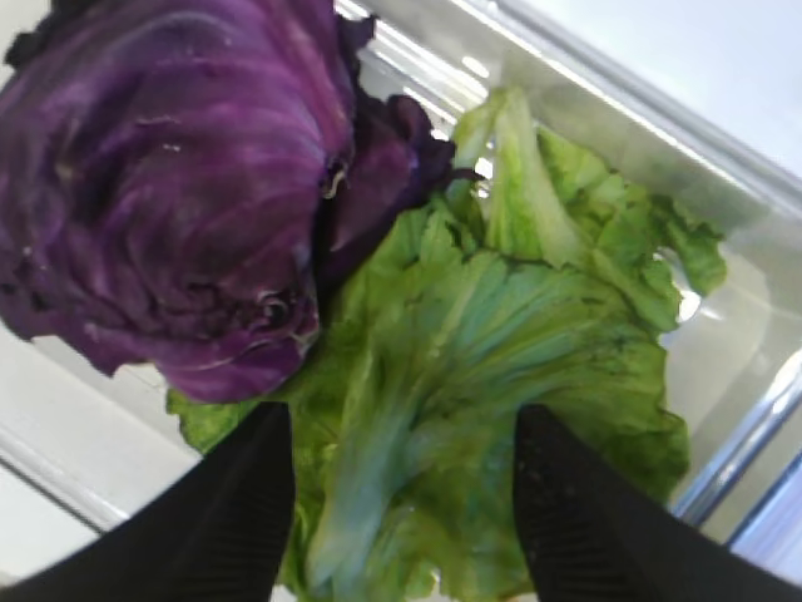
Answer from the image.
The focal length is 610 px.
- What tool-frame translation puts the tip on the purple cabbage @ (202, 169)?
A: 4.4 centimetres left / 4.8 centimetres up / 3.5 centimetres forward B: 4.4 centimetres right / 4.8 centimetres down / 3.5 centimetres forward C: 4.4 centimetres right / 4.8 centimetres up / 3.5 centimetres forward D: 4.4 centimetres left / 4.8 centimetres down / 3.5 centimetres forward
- A
